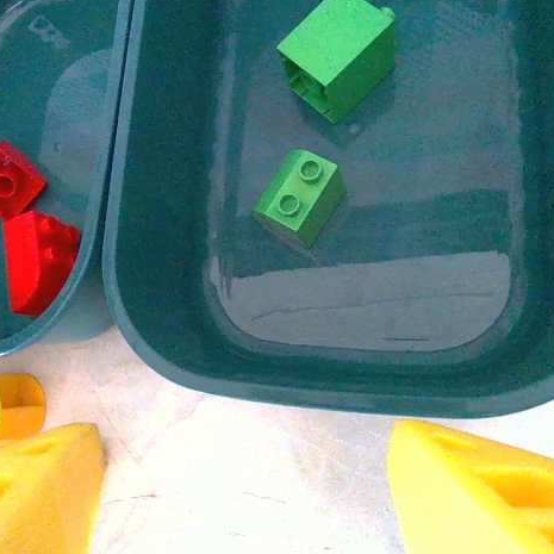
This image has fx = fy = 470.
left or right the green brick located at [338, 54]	Right
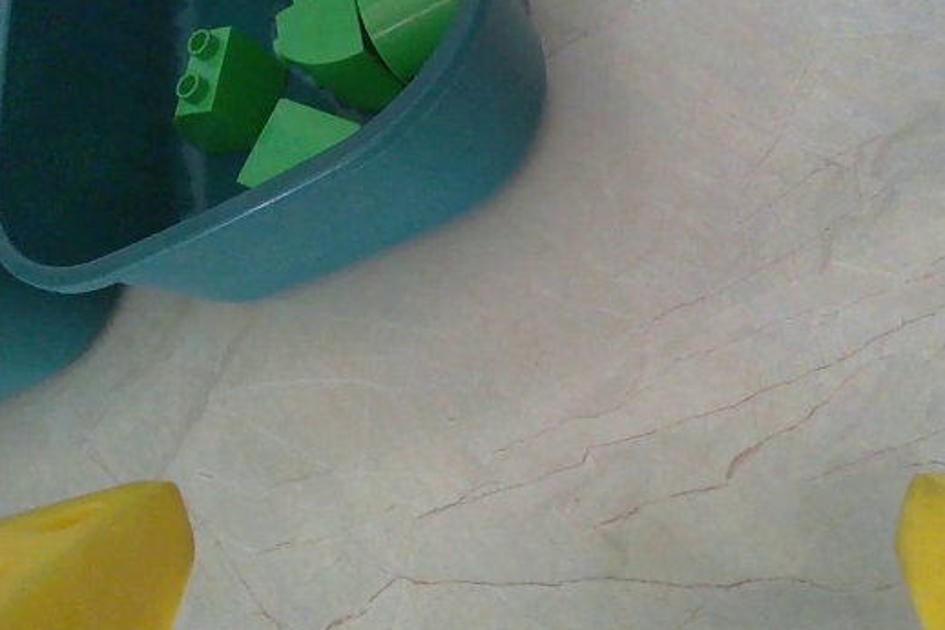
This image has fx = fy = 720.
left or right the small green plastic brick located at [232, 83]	Left
